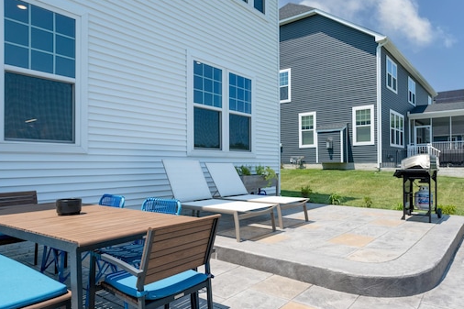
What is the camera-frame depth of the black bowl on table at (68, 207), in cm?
265.6
